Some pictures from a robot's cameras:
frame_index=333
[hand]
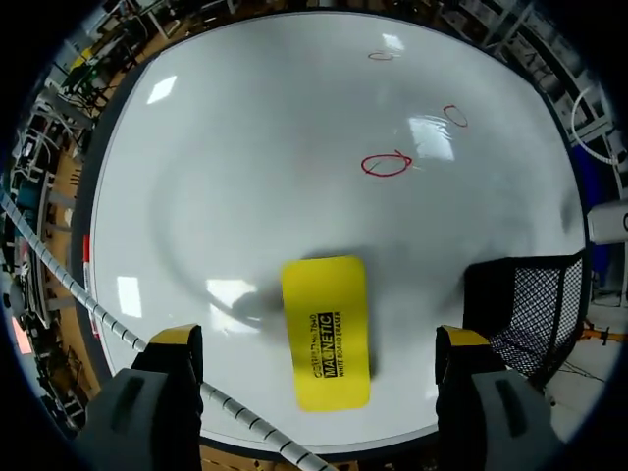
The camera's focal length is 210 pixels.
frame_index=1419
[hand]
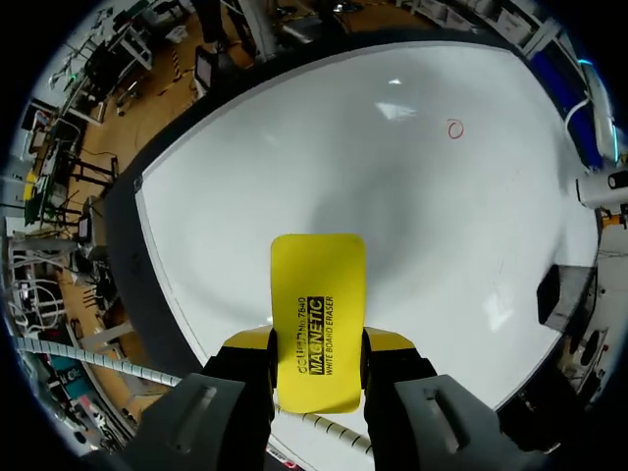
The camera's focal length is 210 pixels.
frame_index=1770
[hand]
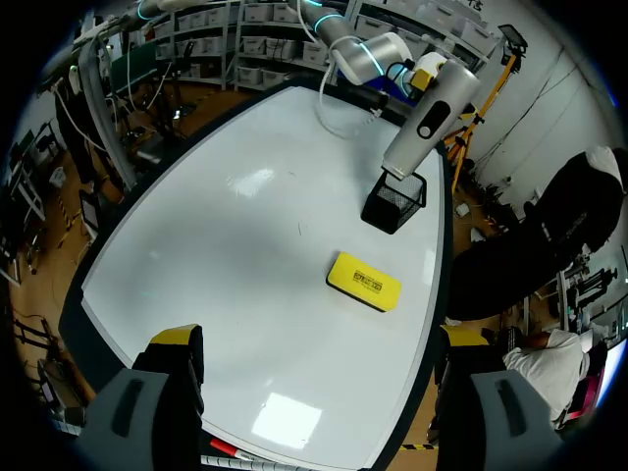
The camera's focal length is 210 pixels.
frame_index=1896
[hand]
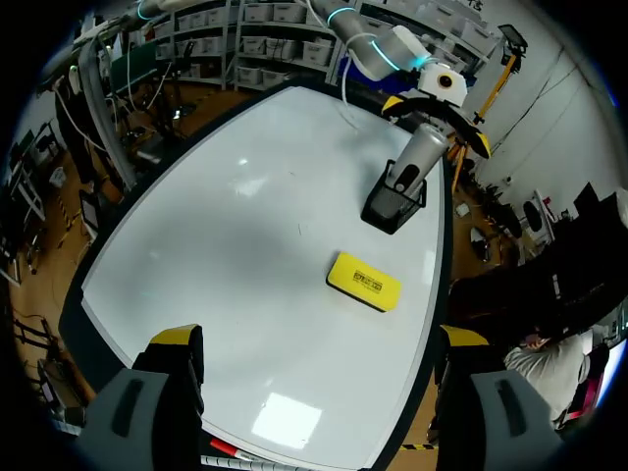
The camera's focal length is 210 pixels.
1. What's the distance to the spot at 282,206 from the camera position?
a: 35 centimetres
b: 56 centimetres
a
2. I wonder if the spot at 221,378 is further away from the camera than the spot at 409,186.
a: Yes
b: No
b
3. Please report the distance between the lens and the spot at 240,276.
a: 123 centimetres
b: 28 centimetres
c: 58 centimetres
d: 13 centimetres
b
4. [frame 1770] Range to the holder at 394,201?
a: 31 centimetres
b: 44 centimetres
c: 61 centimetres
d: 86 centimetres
a
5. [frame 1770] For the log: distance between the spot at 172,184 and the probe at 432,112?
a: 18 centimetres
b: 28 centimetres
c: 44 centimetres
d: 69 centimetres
c
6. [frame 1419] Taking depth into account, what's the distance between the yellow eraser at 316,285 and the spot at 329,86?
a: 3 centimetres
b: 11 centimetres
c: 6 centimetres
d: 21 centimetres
d
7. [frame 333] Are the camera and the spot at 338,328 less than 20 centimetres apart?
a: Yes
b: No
a
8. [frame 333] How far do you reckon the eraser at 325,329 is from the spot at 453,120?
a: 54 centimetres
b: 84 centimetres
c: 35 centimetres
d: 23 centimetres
d
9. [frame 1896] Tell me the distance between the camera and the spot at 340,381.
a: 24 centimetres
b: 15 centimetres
a
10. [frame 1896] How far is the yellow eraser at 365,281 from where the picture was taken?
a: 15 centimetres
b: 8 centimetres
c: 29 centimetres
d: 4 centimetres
c
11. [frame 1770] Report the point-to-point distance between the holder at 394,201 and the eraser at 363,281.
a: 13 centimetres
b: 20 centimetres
a
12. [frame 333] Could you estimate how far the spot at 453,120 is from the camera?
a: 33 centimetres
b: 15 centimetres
b
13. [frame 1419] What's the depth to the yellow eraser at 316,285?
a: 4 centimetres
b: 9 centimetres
b
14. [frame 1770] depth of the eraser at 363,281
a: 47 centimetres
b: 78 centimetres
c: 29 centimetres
c
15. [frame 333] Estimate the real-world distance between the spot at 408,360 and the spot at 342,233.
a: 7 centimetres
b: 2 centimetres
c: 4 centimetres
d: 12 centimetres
d
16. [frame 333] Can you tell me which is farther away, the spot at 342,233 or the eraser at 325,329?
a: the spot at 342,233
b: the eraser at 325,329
a
